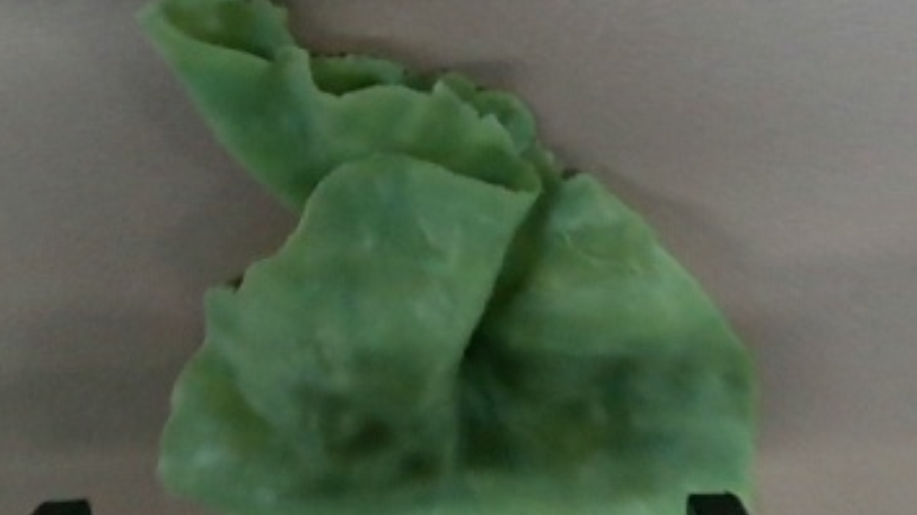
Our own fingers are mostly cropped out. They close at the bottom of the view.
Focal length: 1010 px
You point straight at the crinkled green lettuce leaf near (467, 394) after moving 1.2 centimeters right and 1.9 centimeters up.
